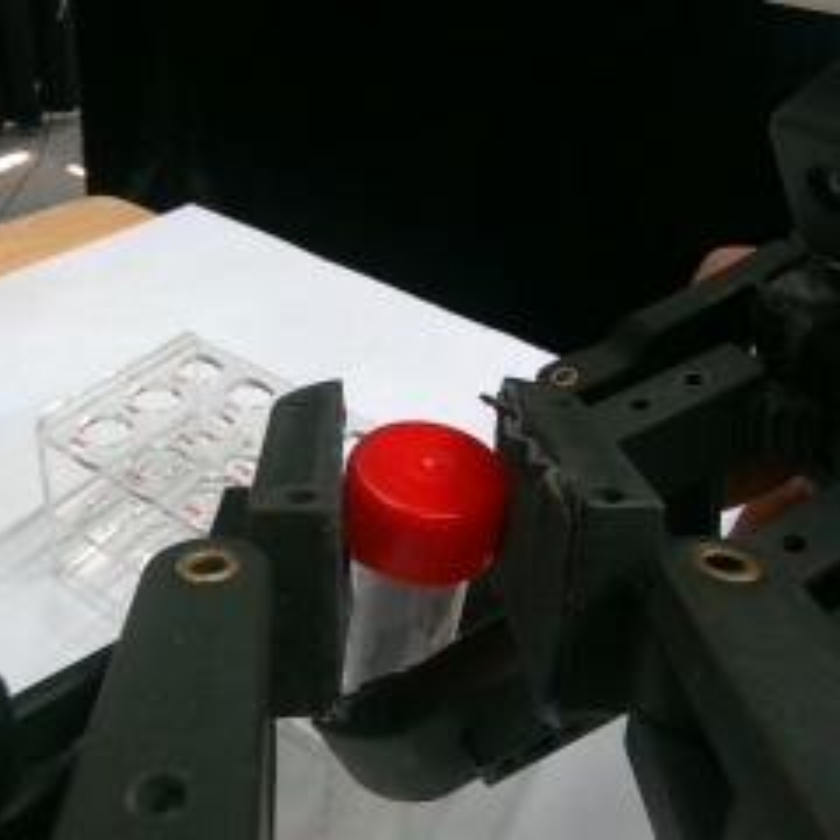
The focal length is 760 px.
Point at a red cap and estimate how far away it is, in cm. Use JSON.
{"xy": [425, 477], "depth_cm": 9.0}
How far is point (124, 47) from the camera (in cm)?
131.4
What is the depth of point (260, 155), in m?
1.33
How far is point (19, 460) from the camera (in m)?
0.34
